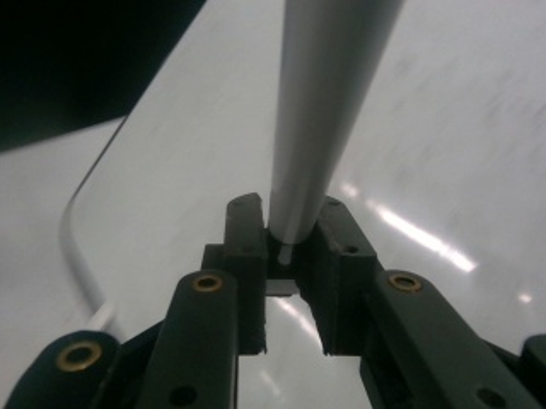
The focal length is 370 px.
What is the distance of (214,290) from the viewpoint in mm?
69

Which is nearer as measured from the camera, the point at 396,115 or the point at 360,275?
the point at 360,275

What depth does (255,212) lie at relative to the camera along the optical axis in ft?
0.319

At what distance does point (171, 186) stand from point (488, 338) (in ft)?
0.583

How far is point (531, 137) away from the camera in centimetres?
13.5

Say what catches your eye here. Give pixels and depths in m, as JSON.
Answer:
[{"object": "board", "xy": [478, 128], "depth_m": 0.145}, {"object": "pale grey marker", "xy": [311, 120], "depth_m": 0.053}]

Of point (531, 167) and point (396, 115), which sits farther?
point (396, 115)

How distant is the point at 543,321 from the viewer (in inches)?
4.62

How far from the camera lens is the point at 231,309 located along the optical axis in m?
0.064

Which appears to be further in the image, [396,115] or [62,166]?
[62,166]

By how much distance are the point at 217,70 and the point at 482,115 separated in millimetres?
159

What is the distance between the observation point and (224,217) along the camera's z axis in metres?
0.197

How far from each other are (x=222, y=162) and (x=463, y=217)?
0.411 feet

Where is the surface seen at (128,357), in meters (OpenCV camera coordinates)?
(-0.024, 0.025, 0.060)

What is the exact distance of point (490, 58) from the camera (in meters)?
0.152

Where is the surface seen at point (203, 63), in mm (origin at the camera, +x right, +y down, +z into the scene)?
(-48, -97, 251)

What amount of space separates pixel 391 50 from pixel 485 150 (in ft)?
0.221

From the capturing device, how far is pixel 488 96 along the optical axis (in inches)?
5.80
